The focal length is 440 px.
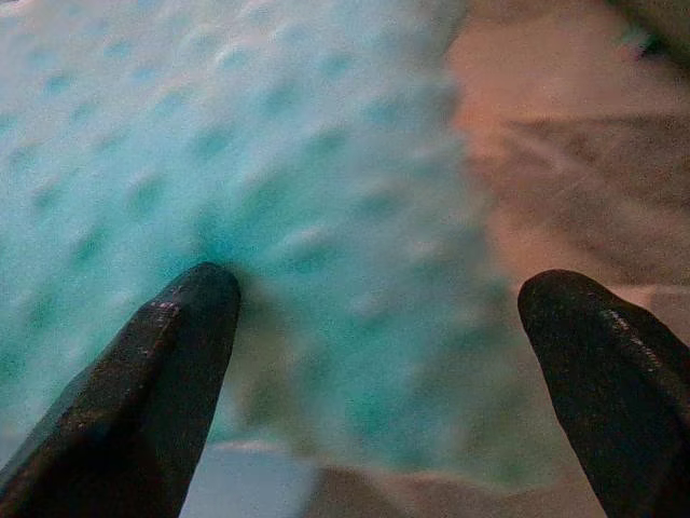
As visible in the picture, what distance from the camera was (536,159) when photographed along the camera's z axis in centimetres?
65.9

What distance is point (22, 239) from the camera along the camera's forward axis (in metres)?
0.114

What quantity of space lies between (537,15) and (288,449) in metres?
1.036

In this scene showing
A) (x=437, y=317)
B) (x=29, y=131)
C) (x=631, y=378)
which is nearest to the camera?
(x=631, y=378)

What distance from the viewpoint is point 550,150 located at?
2.209ft

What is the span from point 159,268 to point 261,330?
0.094 feet

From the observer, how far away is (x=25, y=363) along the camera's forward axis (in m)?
0.106

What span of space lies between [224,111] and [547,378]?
10.3 cm

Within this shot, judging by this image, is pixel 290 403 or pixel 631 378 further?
pixel 290 403

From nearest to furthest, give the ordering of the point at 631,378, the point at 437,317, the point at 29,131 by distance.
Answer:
the point at 631,378 → the point at 437,317 → the point at 29,131

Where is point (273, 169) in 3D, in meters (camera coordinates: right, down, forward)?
(-0.017, -0.021, 0.106)

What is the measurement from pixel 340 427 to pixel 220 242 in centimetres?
5.2

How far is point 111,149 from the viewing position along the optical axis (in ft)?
0.392

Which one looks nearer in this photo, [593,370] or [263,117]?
[593,370]

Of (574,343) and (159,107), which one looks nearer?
(574,343)

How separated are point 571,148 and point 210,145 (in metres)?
0.698

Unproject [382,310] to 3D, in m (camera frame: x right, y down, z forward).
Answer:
(0.009, 0.012, 0.100)

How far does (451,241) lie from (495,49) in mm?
881

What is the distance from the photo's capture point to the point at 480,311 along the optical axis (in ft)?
0.333

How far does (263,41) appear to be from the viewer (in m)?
0.122

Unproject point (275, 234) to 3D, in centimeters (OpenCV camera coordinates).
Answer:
(-1.6, -0.6, 10.3)

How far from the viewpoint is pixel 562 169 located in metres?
0.632

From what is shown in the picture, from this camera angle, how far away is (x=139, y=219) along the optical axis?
0.107 meters
